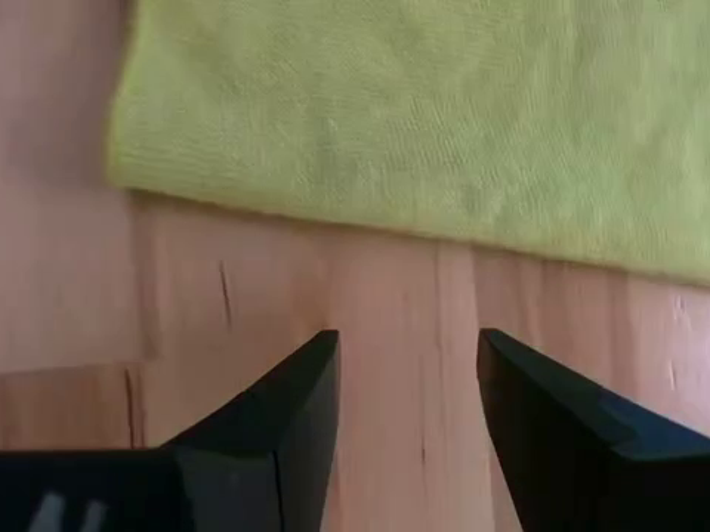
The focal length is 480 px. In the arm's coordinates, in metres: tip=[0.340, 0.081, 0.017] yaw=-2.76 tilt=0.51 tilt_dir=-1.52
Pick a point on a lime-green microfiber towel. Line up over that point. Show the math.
Lime-green microfiber towel: pixel (599, 132)
Where the gripper would land: (385, 345)
Error right in the image ≈ 0.072 m
Error up in the image ≈ 0.069 m
Image right, in the arm's axes = (cos(yaw), sin(yaw)) = (cos(-2.76), sin(-2.76)) = (-0.928, -0.372)
Image up, in the arm's axes = (-sin(yaw), cos(yaw)) = (0.372, -0.928)
Move = error right * image right + error up * image up = 0.072 * (-0.928, -0.372) + 0.069 * (0.372, -0.928) = (-0.041, -0.091) m
New position = tip + move = (0.340, 0.081) + (-0.041, -0.091) = (0.299, -0.010) m
Length of the move = sqrt((-0.041)^2 + (-0.091)^2) = 0.100 m
Lined up before the move (within 0.02 m)? 0.100 >= 0.02, so no
